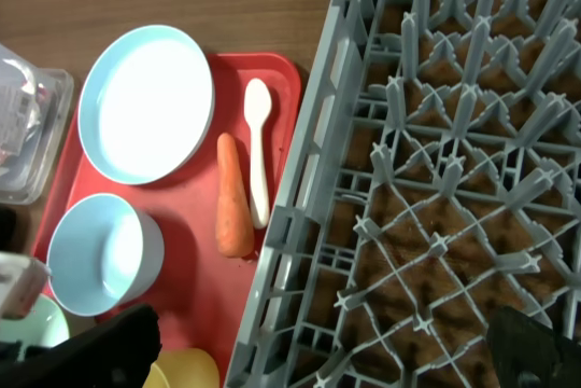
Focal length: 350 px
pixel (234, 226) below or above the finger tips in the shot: above
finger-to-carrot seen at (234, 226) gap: 24.0 centimeters
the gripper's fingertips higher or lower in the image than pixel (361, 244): lower
